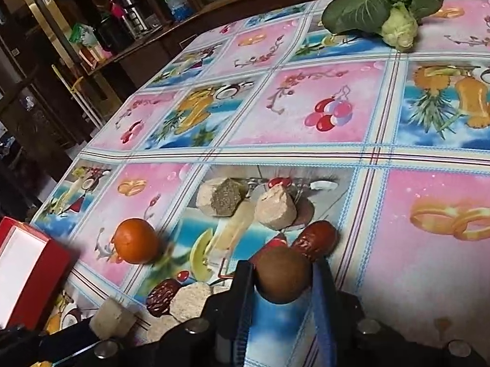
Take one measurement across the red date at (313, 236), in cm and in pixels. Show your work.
Actual span ≈ 1.9 cm
Edges: (302, 229), (333, 250)
Span in pixels = √((333 − 302)² + (250 − 229)²) = 37 px
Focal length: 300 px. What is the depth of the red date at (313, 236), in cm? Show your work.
Distance from the camera = focal length × actual span ÷ span in pixels = 300 × 1.9 ÷ 37 = 15.4 cm
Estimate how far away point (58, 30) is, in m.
1.503
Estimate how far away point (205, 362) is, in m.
0.070
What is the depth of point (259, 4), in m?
1.114
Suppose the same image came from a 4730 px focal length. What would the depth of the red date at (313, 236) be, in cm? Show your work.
Distance from the camera = focal length × actual span ÷ span in pixels = 4730 × 1.9 ÷ 37 = 242.9 cm
